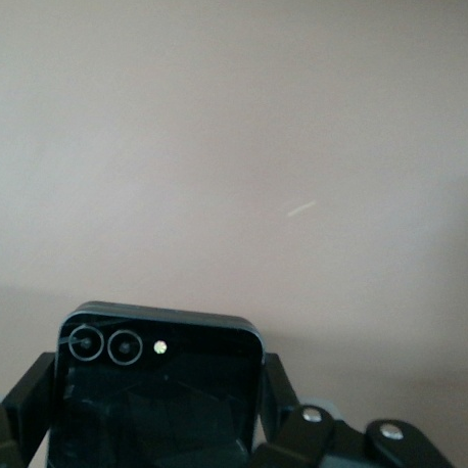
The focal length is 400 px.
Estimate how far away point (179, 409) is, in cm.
13.3
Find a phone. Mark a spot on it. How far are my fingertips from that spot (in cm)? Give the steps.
Where the fingertips would meet: pixel (162, 368), depth ~ 16.4 cm
Phone: pixel (157, 385), depth ~ 13.2 cm
Forward = object depth - fingertip depth = 13.2 - 16.4 = -3.2 cm
Right of the fingertips ~ 0.1 cm
Down from the fingertips ~ -0.6 cm
Straight-line distance = sqrt(forward**2 + right**2 + down**2) = sqrt((-3.2)**2 + 0.1**2 + (-0.6)**2) = 3.3 cm
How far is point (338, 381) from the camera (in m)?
0.28
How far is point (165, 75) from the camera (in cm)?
29.2
